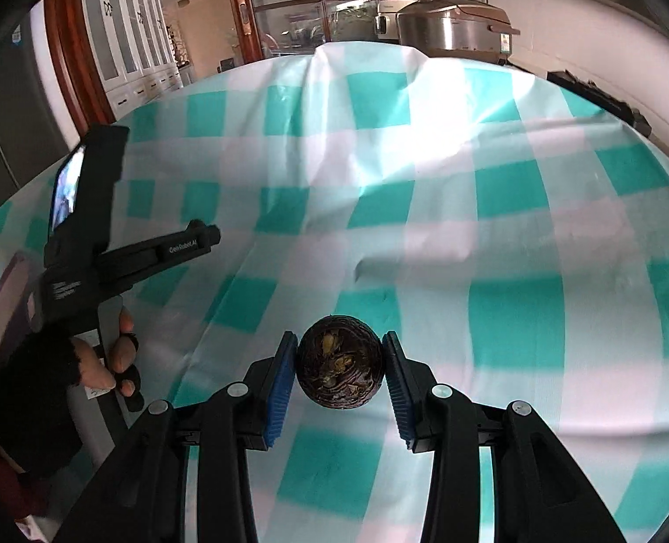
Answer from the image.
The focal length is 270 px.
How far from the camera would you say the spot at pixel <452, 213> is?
approx. 19.0 centimetres

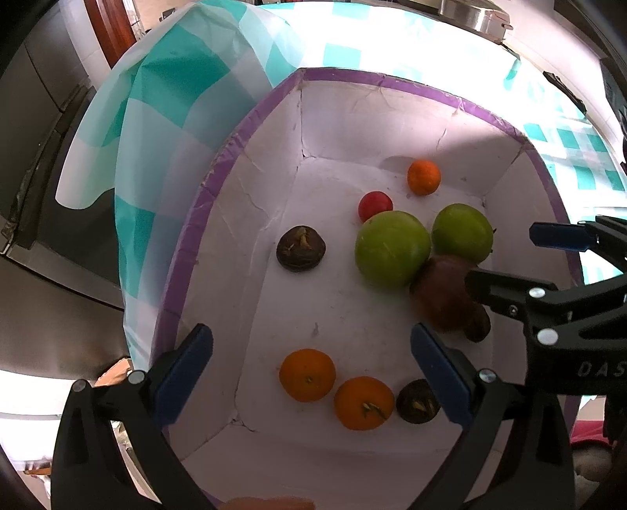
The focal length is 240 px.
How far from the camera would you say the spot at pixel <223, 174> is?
approx. 12.8 centimetres

